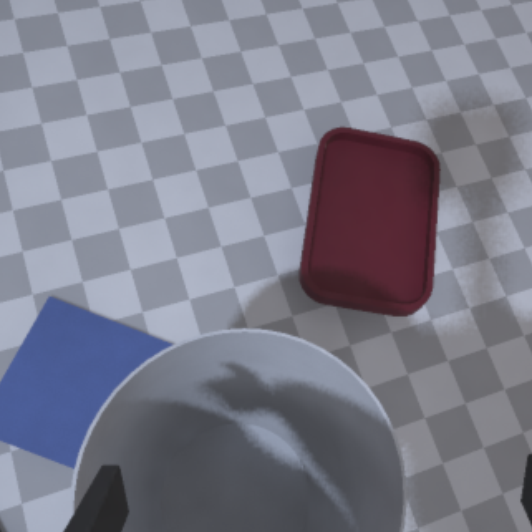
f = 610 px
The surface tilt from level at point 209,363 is 88°.
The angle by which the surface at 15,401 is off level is 0°.
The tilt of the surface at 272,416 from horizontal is 79°.
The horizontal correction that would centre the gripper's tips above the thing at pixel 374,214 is 6.5 inches.
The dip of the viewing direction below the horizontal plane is 67°.
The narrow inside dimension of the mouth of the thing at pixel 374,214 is 2.7 inches.
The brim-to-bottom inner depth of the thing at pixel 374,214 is 0.3 inches.
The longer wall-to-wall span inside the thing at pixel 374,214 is 4.1 inches.
